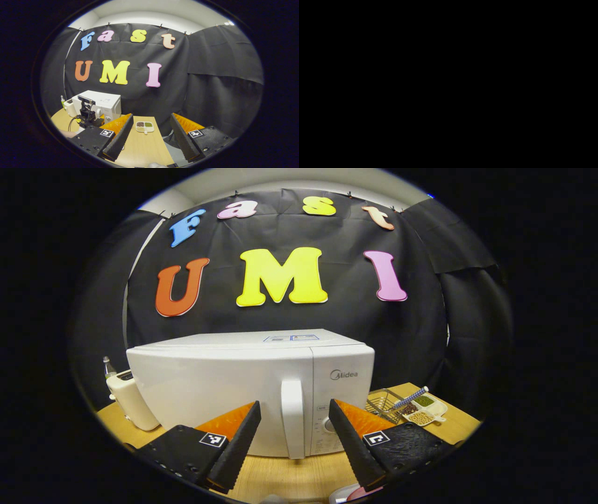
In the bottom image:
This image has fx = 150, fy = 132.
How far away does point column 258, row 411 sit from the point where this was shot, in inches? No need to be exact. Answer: 5 inches
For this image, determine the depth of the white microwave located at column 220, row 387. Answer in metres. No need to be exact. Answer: 0.15 metres
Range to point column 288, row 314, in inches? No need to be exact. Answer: 21 inches
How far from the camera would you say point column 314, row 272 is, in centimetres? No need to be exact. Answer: 53 centimetres
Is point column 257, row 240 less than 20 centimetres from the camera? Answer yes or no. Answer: no
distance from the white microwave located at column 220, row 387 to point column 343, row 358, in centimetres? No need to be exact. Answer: 14 centimetres
